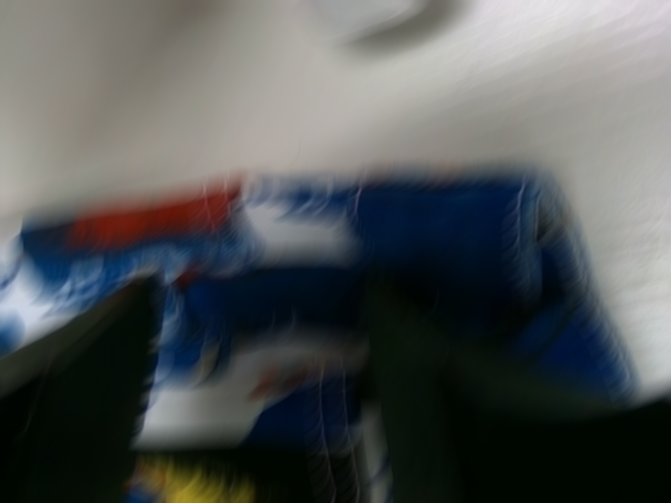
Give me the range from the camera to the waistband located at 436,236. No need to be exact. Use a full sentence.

Seen from the camera, the waistband located at 436,236 lies at a depth of 5 inches.

